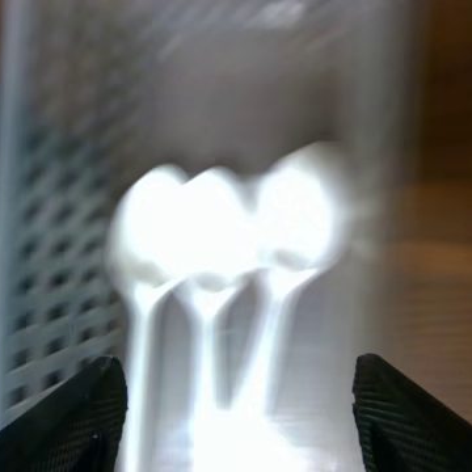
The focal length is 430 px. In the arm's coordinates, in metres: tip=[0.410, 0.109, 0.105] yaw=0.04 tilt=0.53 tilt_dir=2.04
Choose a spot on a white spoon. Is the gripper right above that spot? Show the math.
White spoon: at (144, 262)
Spot straight below the gripper: (289, 317)
Gap right in the picture ≈ -0.069 m
Gap up in the picture ≈ 0.026 m
Picture right, in the arm's axes = (cos(yaw), sin(yaw)) = (cos(0.04), sin(0.04)) = (0.999, 0.040)
Picture up, in the arm's axes = (-sin(yaw), cos(yaw)) = (-0.040, 0.999)
Move = gap right × picture right + gap up × picture up = -0.069 × (0.999, 0.040) + 0.026 × (-0.040, 0.999) = (-0.070, 0.023) m
New position = tip + move = (0.410, 0.109) + (-0.070, 0.023) = (0.340, 0.132) m
Length of the move = √((-0.070)² + 0.023²) = 0.074 m
Lined up (within 0.02 m)? 0.074 ≥ 0.02, so no
